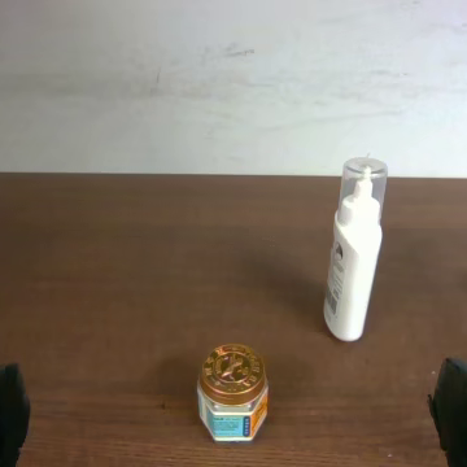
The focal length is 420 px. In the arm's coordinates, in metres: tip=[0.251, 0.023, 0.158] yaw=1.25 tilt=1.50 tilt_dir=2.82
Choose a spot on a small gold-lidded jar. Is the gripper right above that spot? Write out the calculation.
Small gold-lidded jar: at (231, 388)
Going straight down, the gripper lands: below the picture
Error right in the picture: about -0.003 m
Error up in the picture: about 0.102 m
Picture right, in the arm's axes = (cos(yaw), sin(yaw)) = (cos(1.25), sin(1.25)) = (0.315, 0.949)
Picture up, in the arm's axes = (-sin(yaw), cos(yaw)) = (-0.949, 0.315)
Move = error right * picture right + error up * picture up = -0.003 * (0.315, 0.949) + 0.102 * (-0.949, 0.315) = (-0.098, 0.029) m
New position = tip + move = (0.251, 0.023) + (-0.098, 0.029) = (0.153, 0.052) m
Length of the move = sqrt((-0.098)^2 + 0.029^2) = 0.102 m
Lined up (within 0.02 m)? 0.102 >= 0.02, so no
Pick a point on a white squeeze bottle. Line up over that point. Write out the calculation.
White squeeze bottle: at (358, 235)
Going straight down, the gripper lands: below the picture
Error right in the picture: about 0.084 m
Error up in the picture: about 0.190 m
Picture right, in the arm's axes = (cos(yaw), sin(yaw)) = (cos(1.25), sin(1.25)) = (0.315, 0.949)
Picture up, in the arm's axes = (-sin(yaw), cos(yaw)) = (-0.949, 0.315)
Move = error right * picture right + error up * picture up = 0.084 * (0.315, 0.949) + 0.190 * (-0.949, 0.315) = (-0.154, 0.140) m
New position = tip + move = (0.251, 0.023) + (-0.154, 0.140) = (0.097, 0.163) m
Length of the move = sqrt((-0.154)^2 + 0.140^2) = 0.208 m
Lined up before the move (within 0.02 m)? 0.208 >= 0.02, so no
